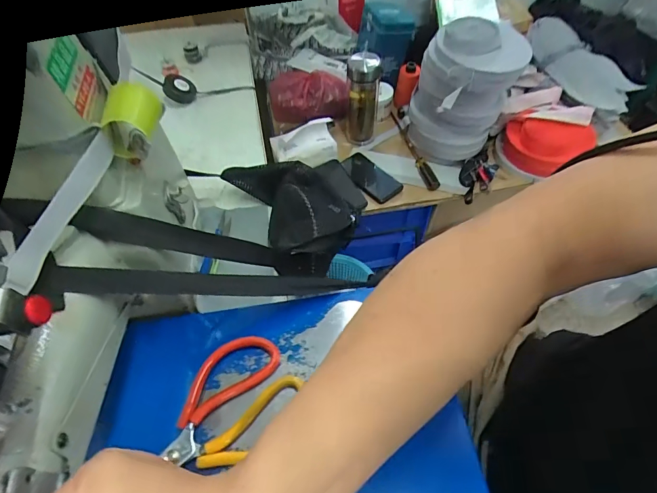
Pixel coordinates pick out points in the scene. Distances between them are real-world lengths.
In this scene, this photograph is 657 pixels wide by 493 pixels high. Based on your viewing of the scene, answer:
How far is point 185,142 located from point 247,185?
0.718ft

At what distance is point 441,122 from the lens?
86.7cm

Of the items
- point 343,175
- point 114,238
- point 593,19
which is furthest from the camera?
point 593,19

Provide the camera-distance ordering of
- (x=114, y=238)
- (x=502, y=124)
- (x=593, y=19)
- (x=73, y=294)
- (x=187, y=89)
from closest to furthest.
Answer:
(x=73, y=294) → (x=114, y=238) → (x=187, y=89) → (x=502, y=124) → (x=593, y=19)

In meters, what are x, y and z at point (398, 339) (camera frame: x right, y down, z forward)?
(0.042, 0.055, 0.230)

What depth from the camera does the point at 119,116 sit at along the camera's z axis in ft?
1.021

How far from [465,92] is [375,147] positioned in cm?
30.8

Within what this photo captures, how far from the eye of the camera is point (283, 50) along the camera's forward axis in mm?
1232

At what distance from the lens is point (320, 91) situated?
1006mm

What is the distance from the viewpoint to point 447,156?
0.955 meters

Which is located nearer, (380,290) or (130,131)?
(380,290)

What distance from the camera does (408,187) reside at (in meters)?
0.909

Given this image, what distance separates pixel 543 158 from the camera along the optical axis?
907 mm

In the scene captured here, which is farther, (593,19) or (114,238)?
(593,19)

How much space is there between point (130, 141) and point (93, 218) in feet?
0.234

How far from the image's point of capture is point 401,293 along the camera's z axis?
0.244 metres

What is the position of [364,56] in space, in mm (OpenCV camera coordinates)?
(93, -486, 989)

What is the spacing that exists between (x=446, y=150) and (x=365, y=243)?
0.317 m

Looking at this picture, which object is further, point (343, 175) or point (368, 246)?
point (368, 246)

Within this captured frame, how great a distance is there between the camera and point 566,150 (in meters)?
0.908

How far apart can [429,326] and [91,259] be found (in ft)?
0.899

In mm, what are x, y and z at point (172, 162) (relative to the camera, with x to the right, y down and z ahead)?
(-187, -101, 462)

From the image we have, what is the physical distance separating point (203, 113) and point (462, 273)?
555 millimetres
